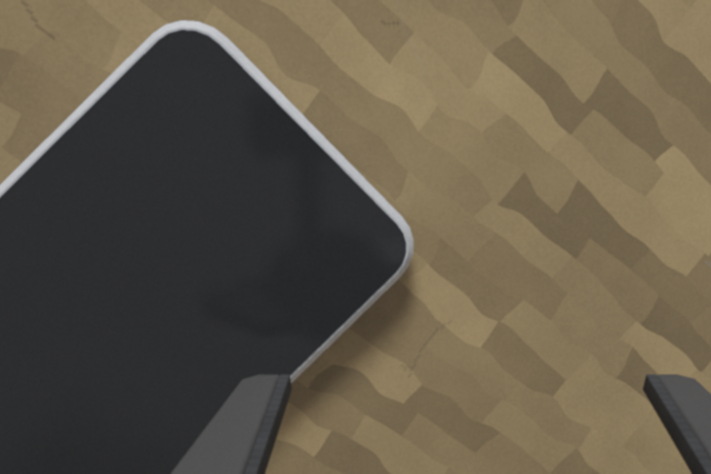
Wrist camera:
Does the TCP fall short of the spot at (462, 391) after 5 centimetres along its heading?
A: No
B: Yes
A
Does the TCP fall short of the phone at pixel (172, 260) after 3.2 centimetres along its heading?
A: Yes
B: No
B
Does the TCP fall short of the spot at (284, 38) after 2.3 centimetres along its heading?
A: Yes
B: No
A
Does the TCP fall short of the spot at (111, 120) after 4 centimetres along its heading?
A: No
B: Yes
A
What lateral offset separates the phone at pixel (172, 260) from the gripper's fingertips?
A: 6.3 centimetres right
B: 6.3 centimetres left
B
